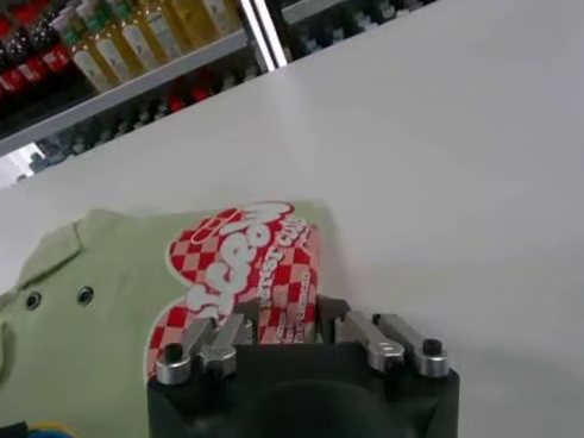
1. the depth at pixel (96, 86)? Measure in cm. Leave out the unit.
102.6
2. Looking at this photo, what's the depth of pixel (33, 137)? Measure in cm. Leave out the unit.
108.5
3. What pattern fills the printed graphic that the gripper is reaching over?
It has a checkered pattern.
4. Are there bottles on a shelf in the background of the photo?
Yes, there are bottles on a shelf at the top left.
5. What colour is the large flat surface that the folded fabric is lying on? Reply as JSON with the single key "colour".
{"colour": "white"}
